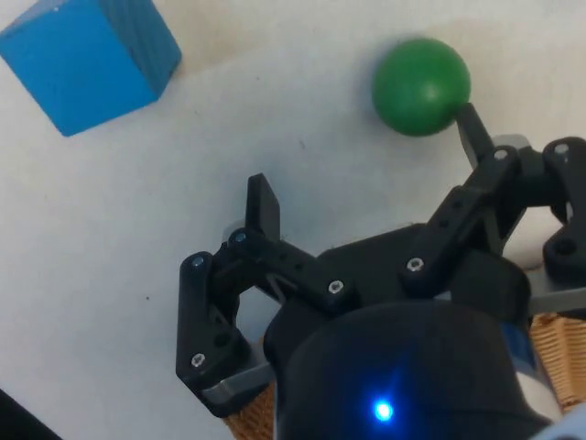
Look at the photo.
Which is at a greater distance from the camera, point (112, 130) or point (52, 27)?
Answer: Point (112, 130).
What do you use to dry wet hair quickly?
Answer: a hair dryer
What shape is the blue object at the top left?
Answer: It is shaped like a cube.
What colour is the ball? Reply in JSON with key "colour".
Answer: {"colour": "green"}
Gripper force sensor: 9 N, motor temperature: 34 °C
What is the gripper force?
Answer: 9 N
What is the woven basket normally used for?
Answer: holding or carrying things
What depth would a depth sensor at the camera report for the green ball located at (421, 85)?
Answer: About 22.7 centimeters.
